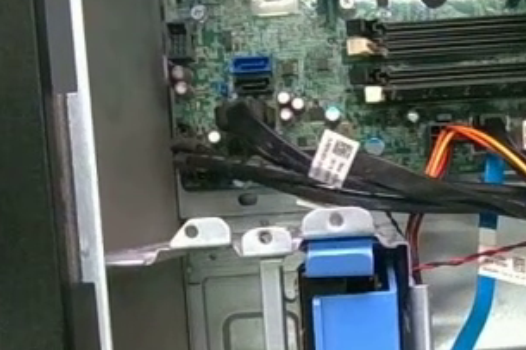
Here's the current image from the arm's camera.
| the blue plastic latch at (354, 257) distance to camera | 0.17 metres |
